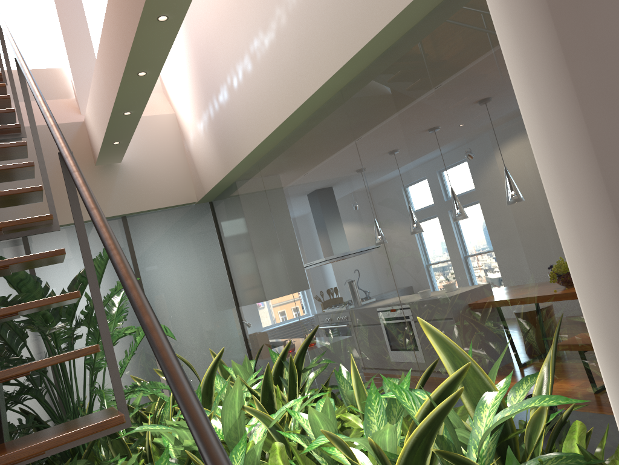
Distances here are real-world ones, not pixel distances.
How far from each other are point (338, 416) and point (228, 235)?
2.43 metres

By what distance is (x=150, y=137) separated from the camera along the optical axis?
4632 millimetres

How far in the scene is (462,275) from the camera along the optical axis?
2.26 m

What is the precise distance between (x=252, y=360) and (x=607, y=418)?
2673 millimetres

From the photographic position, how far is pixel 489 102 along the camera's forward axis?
1.97 metres

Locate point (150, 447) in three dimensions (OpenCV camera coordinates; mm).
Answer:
(-707, 951, 2379)

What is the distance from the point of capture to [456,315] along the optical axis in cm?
234

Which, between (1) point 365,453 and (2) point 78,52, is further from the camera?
(2) point 78,52

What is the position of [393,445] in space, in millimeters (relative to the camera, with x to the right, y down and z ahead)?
(263, 670, 1686)

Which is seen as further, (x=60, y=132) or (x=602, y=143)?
(x=60, y=132)

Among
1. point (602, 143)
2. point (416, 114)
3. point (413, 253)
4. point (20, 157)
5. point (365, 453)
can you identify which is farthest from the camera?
point (20, 157)

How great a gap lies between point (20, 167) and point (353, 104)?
156 cm

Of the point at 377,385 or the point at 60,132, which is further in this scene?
the point at 377,385

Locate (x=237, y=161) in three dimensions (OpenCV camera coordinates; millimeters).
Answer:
(-501, -492, 3747)

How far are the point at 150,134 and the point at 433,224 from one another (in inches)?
122

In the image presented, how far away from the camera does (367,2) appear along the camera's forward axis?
2221 mm

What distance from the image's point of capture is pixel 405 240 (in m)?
2.55

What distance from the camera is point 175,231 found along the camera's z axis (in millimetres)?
4661

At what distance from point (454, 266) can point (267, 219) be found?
6.03 ft

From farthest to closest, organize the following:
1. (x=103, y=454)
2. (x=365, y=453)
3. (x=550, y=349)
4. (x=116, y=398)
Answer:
1. (x=103, y=454)
2. (x=365, y=453)
3. (x=550, y=349)
4. (x=116, y=398)

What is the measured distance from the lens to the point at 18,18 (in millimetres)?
5676

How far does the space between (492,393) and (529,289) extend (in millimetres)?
539

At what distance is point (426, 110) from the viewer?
226 cm
